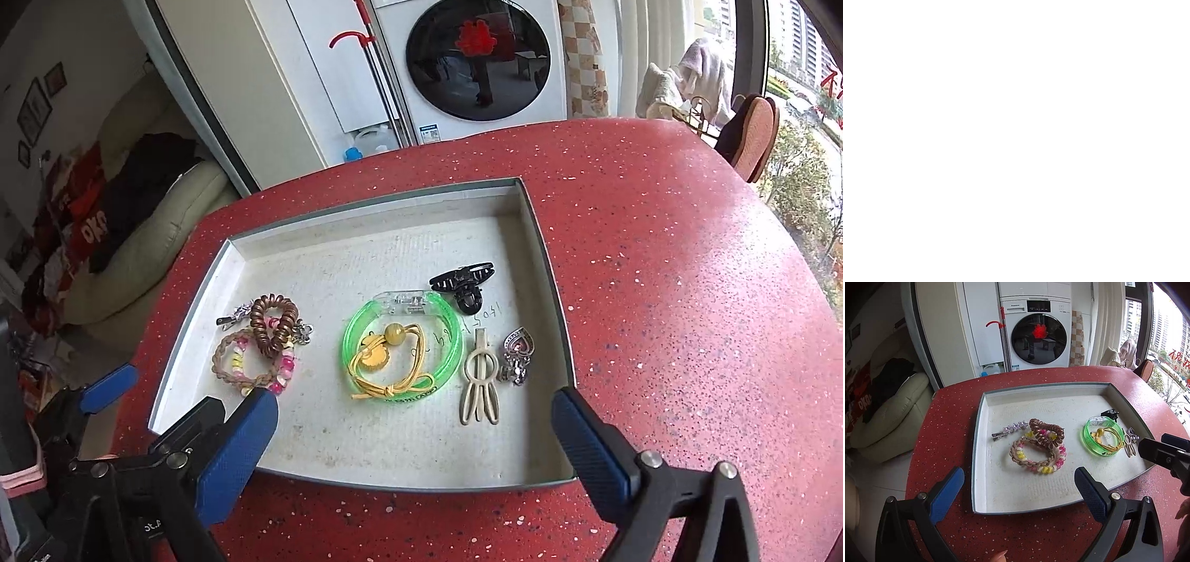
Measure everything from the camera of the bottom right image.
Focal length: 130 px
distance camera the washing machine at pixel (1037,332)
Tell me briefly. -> The washing machine at pixel (1037,332) has a depth from the camera of 0.885 metres.
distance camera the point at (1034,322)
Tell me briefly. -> The point at (1034,322) has a depth from the camera of 0.817 metres.
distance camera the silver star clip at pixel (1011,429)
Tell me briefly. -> The silver star clip at pixel (1011,429) has a depth from the camera of 0.214 metres.
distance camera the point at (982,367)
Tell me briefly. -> The point at (982,367) has a depth from the camera of 1.117 metres.
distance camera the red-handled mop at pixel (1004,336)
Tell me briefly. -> The red-handled mop at pixel (1004,336) has a depth from the camera of 0.740 metres.
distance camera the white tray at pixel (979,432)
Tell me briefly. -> The white tray at pixel (979,432) has a depth from the camera of 0.196 metres.
